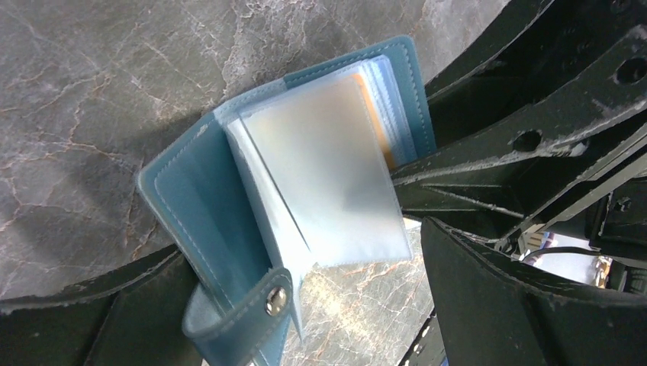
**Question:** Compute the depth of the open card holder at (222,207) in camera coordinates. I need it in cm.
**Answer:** 11.7

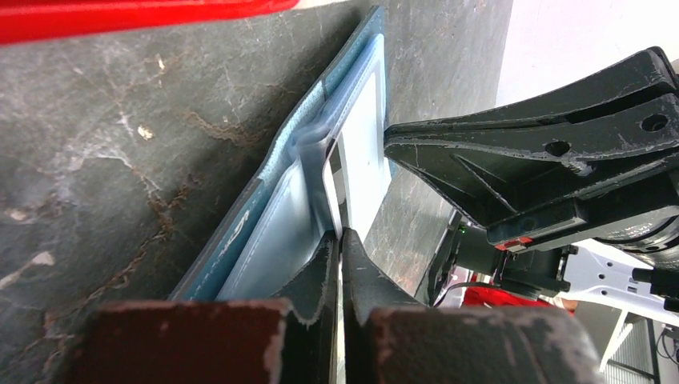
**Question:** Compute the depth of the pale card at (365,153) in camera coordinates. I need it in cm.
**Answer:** 15.5

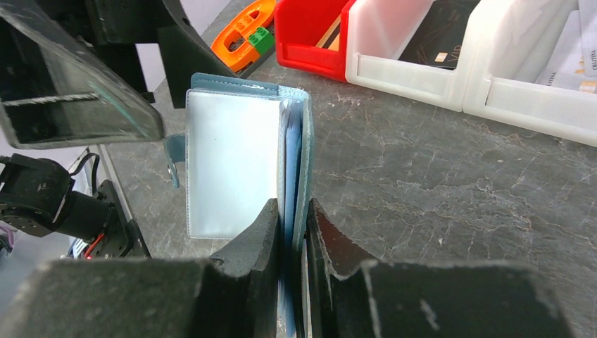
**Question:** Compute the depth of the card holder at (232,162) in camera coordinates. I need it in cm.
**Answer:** 18.0

